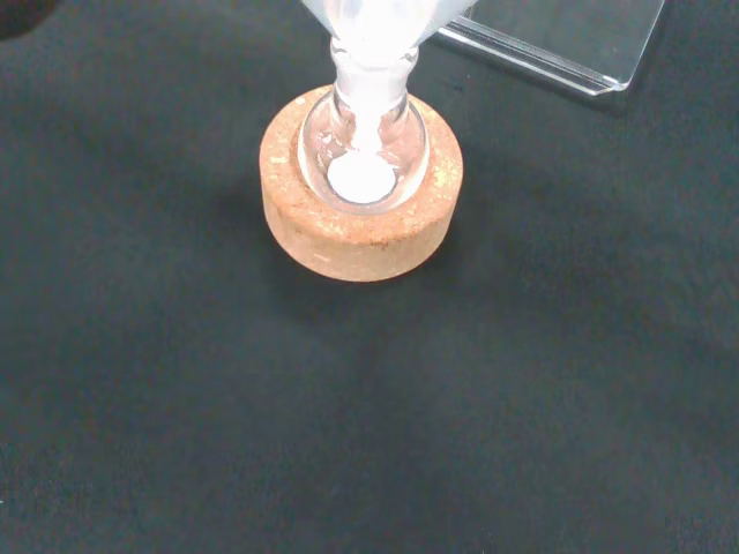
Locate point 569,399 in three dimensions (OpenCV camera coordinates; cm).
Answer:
(7.3, 4.5, 26.2)

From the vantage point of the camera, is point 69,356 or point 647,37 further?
point 647,37

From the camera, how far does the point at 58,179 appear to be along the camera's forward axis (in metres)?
0.287

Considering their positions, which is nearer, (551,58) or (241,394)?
(241,394)

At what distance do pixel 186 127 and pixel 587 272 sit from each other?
0.180 meters

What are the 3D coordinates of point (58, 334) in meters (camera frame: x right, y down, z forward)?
(-0.113, 0.020, 0.256)

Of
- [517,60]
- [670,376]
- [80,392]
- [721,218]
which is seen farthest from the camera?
[517,60]

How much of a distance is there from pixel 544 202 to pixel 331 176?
100 mm

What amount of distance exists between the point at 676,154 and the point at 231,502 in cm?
24.3

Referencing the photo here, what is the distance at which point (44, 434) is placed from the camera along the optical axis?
0.238m

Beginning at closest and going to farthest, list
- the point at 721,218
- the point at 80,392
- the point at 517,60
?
the point at 80,392, the point at 721,218, the point at 517,60

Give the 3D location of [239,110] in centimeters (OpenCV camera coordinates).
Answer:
(-5.9, -7.4, 31.3)

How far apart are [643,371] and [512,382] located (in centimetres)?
5.2

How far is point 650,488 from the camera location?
249 mm

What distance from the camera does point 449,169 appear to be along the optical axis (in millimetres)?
272

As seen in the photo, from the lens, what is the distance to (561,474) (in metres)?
0.248

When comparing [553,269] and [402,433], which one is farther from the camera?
[553,269]

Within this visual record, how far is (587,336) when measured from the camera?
27.5cm

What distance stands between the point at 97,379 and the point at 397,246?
116 mm

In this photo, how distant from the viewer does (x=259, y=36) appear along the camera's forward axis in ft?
1.102

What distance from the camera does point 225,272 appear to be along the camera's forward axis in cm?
27.4

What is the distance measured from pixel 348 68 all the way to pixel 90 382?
140 millimetres

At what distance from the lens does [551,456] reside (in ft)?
0.823
